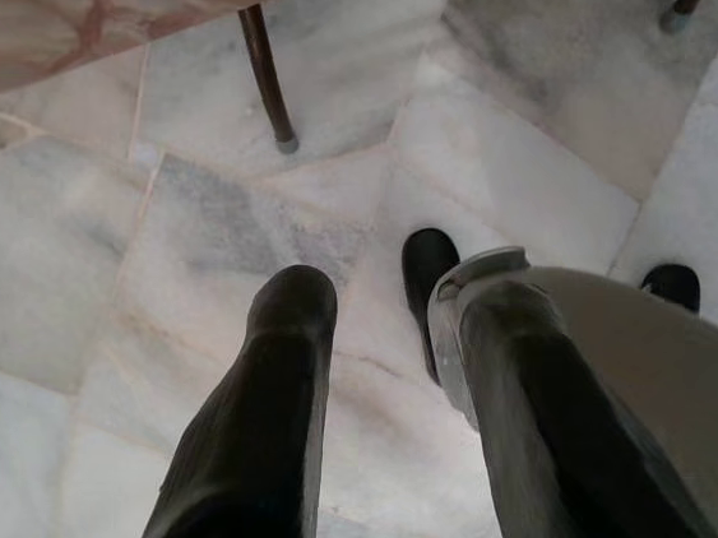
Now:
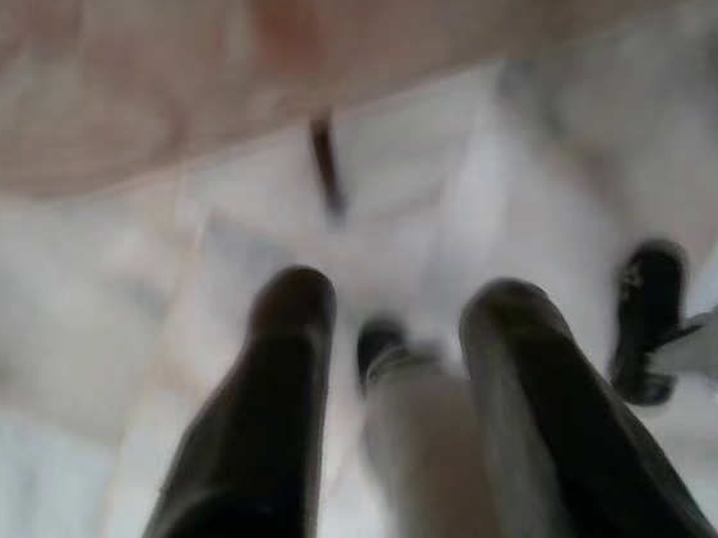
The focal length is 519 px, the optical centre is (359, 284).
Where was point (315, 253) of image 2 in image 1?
[269, 192]
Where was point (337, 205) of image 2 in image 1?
[287, 144]
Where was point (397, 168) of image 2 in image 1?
[346, 105]
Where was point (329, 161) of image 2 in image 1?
[268, 80]
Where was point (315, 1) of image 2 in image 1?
out of view
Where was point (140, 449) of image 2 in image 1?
[98, 396]
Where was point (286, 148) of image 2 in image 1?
[237, 88]
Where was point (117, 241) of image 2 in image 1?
[73, 185]
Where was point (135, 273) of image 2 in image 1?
[91, 216]
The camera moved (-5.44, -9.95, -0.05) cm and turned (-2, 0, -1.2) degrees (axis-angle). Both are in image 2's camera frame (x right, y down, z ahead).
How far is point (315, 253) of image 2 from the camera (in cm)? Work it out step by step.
Match in image 1: (269, 192)
Lens distortion: small
Corrected for the turn = (269, 192) rotated by (2, 0, 1.2) degrees = (271, 171)
Disparity in y = 171 - 253 = -82 px
Pixels from centre = 171 - 284 = -113 px
Depth = (focal length * move down - pixels from centre * move ahead) / disparity = (519 * (-9.95) - (-113) * (-0.05)) / (-82) = (-5164.05 - 5.65) / (-82) = -5169.7 / (-82) = 63.0 cm
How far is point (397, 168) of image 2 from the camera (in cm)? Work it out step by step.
Match in image 1: (346, 105)
Lens distortion: small
Corrected for the turn = (346, 105) rotated by (2, 0, 1.2) degrees = (350, 84)
Disparity in y = 84 - 168 = -84 px
Pixels from centre = 84 - 284 = -200 px
Depth = (focal length * move down - pixels from centre * move ahead) / disparity = (519 * (-9.95) - (-200) * (-0.05)) / (-84) = (-5164.05 - 10) / (-84) = -5174.05 / (-84) = 61.6 cm
